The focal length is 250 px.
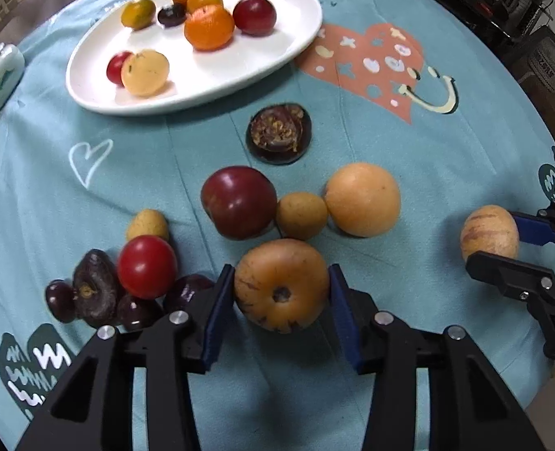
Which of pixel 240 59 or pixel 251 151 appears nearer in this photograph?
pixel 251 151

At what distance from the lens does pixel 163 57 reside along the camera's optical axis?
0.139 metres

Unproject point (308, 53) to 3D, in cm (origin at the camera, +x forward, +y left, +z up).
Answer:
(18.1, -2.7, 14.8)

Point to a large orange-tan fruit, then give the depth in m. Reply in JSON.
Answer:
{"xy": [363, 199], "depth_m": 0.123}

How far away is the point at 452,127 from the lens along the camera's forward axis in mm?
171

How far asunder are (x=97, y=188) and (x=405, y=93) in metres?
0.258

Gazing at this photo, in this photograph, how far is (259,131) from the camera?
0.144 metres

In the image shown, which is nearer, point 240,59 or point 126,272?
point 126,272

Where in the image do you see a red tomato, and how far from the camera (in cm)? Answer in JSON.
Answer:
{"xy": [146, 260], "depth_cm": 10.5}

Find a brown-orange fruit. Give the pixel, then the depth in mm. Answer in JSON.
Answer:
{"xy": [280, 285], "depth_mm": 106}

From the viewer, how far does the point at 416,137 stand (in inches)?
6.57

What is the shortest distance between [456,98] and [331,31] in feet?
0.463

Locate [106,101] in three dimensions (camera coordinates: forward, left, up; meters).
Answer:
(0.154, 0.141, 0.098)

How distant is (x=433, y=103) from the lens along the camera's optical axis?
0.577 feet

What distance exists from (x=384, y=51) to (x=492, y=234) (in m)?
0.196

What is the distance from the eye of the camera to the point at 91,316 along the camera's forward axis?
0.372 feet

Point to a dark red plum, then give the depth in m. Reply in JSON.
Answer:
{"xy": [238, 201], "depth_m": 0.119}

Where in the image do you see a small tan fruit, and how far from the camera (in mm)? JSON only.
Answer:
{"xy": [301, 214], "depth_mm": 130}

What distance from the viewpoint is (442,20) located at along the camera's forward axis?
200 millimetres

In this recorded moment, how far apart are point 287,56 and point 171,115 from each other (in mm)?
93

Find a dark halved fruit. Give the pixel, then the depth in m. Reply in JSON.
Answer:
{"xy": [279, 132], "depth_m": 0.141}

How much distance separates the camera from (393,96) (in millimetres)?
175
